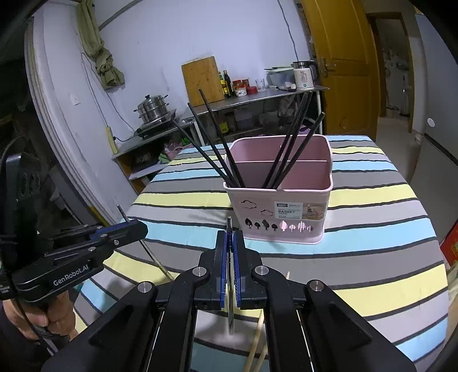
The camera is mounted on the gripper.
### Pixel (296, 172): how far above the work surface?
100 mm.

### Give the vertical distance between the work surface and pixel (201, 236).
0 mm.

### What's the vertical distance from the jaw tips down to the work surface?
141 mm.

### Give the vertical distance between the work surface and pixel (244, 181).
85 mm.

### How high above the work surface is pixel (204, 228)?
0 mm.

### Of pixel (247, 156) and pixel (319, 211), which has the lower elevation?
Pixel (319, 211).

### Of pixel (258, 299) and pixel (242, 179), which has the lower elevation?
Pixel (242, 179).

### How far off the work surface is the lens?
248 mm.

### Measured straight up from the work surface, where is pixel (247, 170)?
103 mm.

